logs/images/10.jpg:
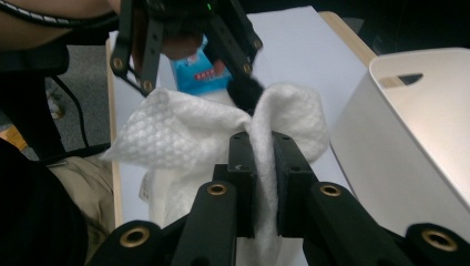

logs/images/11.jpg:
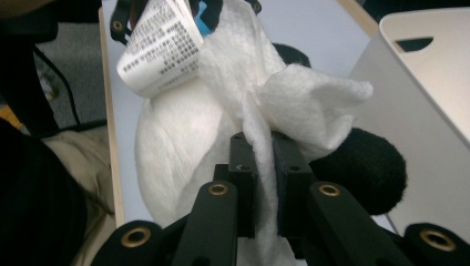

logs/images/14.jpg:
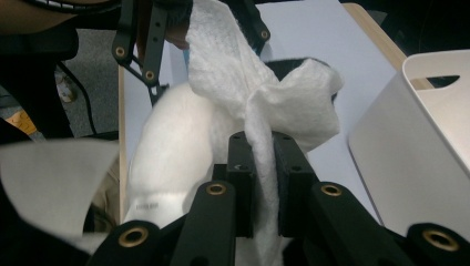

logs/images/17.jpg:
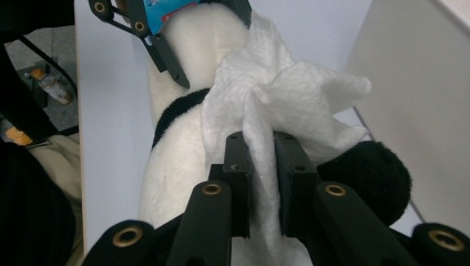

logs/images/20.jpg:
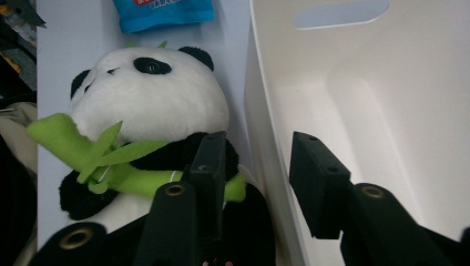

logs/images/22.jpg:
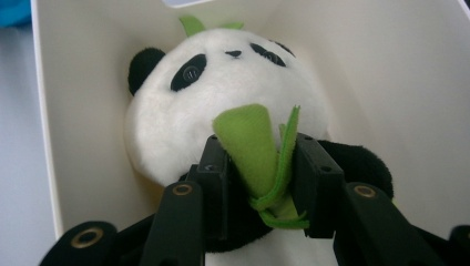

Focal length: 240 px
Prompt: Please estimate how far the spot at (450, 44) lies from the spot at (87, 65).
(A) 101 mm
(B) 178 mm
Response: B

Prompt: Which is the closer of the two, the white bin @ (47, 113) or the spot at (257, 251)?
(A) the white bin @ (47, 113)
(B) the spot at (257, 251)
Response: A

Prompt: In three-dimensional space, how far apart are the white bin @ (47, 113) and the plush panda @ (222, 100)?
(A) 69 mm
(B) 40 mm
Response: A

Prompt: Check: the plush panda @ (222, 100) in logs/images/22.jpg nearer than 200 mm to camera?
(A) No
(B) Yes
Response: B

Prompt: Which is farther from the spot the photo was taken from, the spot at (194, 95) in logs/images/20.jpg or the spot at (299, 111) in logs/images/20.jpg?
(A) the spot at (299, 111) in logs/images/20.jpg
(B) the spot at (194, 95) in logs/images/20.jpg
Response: A

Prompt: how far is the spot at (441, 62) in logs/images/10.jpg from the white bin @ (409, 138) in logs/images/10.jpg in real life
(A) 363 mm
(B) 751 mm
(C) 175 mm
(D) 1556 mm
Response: C

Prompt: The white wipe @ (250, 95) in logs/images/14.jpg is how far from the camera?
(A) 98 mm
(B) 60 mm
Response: A

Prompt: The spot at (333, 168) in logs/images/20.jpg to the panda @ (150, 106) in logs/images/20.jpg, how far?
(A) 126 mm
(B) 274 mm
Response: A

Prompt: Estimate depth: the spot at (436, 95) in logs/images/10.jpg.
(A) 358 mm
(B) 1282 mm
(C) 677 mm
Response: A

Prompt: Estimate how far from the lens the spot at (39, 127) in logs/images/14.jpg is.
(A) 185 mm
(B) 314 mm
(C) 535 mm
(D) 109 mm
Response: C

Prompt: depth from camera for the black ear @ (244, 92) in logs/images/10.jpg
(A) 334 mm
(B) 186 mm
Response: B

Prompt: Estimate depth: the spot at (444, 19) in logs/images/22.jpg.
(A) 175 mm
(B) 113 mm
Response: B

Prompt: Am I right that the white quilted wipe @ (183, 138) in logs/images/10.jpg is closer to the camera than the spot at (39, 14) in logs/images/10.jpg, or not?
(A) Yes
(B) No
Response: A

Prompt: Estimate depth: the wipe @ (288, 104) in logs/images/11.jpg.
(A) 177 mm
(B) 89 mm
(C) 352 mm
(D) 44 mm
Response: B

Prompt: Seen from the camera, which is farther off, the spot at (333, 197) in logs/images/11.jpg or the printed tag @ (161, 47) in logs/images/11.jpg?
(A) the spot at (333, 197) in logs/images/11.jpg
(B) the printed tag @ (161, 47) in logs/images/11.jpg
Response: B

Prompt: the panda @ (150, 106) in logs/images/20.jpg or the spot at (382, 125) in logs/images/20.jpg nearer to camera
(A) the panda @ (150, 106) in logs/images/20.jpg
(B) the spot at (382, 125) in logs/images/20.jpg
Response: A

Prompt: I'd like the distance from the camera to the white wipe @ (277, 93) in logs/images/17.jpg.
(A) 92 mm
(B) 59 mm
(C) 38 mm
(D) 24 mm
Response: A

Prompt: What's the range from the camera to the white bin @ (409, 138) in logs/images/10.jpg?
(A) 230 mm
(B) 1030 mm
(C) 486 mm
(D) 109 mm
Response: A

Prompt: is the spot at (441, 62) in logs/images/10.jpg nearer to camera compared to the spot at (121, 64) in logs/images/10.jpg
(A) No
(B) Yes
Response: A

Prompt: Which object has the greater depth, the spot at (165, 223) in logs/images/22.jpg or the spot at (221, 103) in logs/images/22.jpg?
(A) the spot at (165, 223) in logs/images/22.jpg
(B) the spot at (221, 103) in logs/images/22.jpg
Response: B

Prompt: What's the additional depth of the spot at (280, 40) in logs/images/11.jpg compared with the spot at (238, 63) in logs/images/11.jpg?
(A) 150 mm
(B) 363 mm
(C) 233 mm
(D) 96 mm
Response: B

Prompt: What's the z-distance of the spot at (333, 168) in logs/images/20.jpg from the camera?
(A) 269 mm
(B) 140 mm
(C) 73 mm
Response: C

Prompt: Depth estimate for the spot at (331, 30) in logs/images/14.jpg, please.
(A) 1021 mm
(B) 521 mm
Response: B

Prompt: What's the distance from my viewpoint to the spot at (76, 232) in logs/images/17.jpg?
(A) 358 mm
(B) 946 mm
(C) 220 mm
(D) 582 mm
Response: A

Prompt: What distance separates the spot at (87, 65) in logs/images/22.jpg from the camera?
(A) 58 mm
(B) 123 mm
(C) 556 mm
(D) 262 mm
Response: B

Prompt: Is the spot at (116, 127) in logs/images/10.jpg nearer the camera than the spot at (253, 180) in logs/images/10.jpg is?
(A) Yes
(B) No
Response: B

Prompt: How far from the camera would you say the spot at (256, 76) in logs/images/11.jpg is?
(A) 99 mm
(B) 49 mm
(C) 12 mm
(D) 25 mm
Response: A

